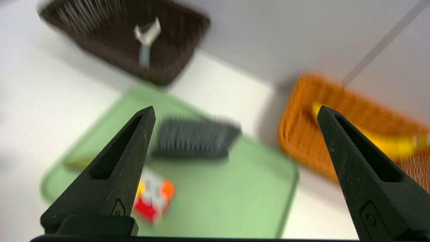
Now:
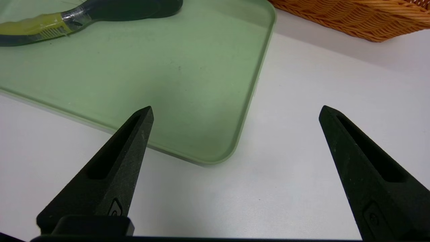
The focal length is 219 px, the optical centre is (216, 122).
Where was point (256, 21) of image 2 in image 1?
[283, 174]
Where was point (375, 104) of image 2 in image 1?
out of view
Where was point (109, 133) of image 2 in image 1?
out of view
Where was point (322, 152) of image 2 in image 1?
out of view
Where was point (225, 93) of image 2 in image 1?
out of view
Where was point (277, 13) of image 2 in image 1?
[300, 169]
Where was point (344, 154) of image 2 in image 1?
on the gripper
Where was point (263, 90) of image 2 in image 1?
out of view
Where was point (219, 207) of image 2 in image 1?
out of view
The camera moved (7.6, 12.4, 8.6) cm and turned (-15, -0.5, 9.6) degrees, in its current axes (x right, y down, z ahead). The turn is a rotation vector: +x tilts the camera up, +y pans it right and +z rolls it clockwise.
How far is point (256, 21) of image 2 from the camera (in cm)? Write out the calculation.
Same point in image 1: (283, 174)
Lens distortion: small
Without the rotation = (283, 174) rotated by (15, 0.5, -9.6) degrees = (287, 104)
Shift in y = 104 - 21 = 83 px
Pixels from centre = 104 - 122 = -18 px
Depth = (focal length * move down - pixels from centre * move ahead) / shift = (219 * 12.4 - (-18) * 8.6) / 83 = (2715.6 - (-154.8)) / 83 = 2870.4 / 83 = 34.6 cm
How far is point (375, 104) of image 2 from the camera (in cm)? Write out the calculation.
Same point in image 1: out of view, so can't triangulate
Depth by eye ~ 31.1 cm
